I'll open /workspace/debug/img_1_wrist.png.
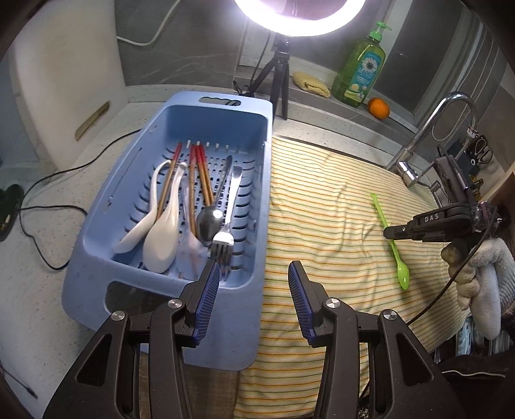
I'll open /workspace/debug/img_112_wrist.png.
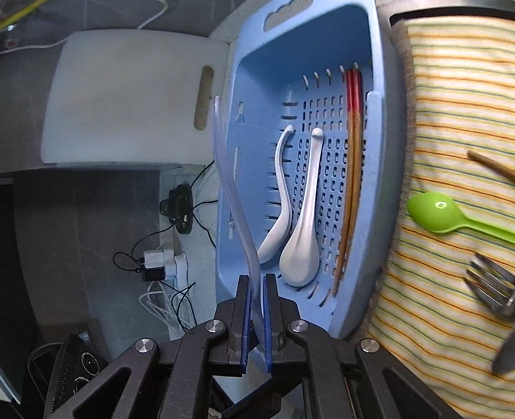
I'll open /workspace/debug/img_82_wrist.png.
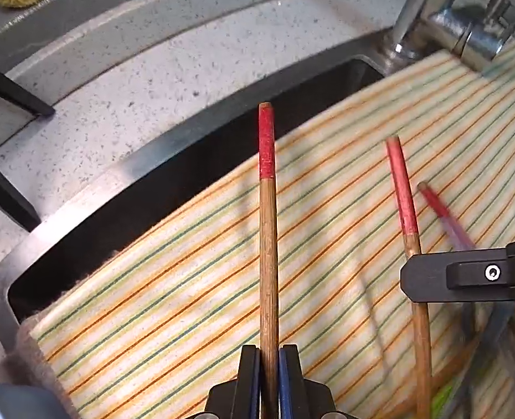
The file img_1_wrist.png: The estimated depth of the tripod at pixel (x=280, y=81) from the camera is 13.3 in.
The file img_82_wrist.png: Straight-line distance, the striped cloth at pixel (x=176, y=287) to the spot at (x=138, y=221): 3.2 in.
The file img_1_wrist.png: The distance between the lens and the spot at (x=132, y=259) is 8.0 in.
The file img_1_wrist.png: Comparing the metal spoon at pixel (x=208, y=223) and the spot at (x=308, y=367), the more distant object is the metal spoon at pixel (x=208, y=223).
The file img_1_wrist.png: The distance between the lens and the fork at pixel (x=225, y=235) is 9.2 in.
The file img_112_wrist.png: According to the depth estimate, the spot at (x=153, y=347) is 2.4 in from the camera.
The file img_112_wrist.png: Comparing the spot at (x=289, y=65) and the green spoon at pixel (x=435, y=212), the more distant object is the spot at (x=289, y=65).
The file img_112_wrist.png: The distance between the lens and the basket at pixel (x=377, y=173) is 3.9 in.
